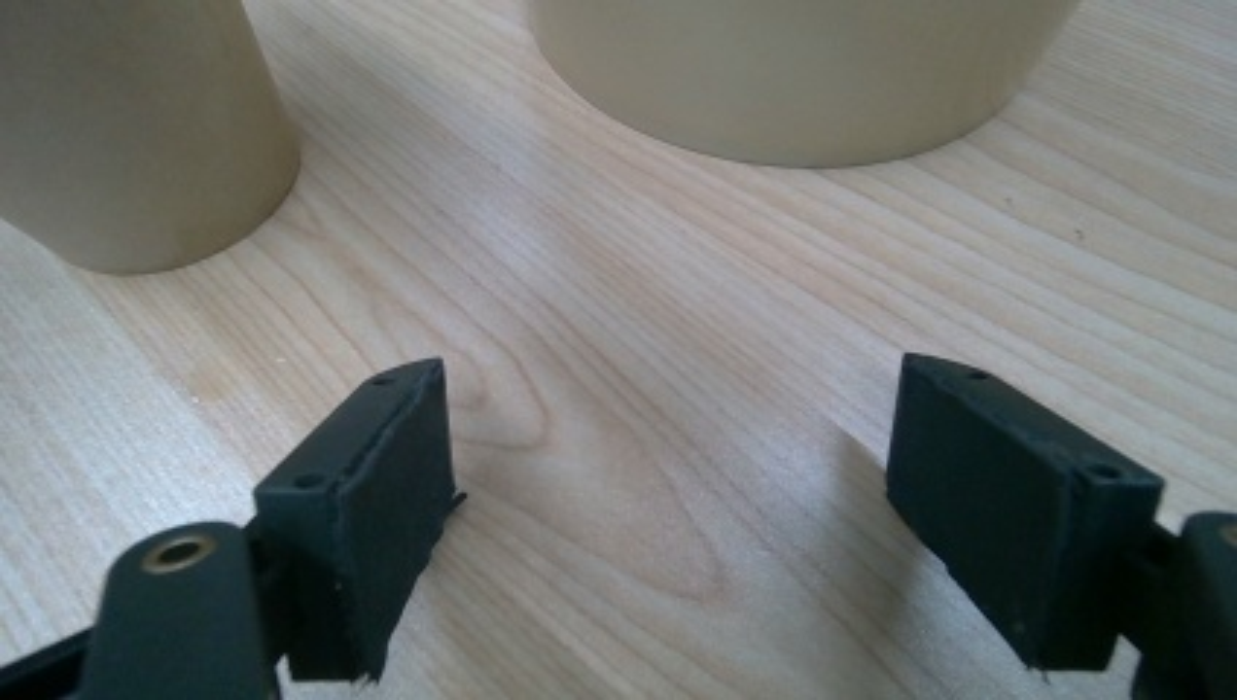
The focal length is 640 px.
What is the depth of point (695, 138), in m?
0.138
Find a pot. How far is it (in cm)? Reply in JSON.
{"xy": [795, 74], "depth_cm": 12.0}
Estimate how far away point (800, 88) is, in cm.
12.2
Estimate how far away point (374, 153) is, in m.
0.142
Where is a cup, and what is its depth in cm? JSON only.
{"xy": [132, 123], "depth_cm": 10.1}
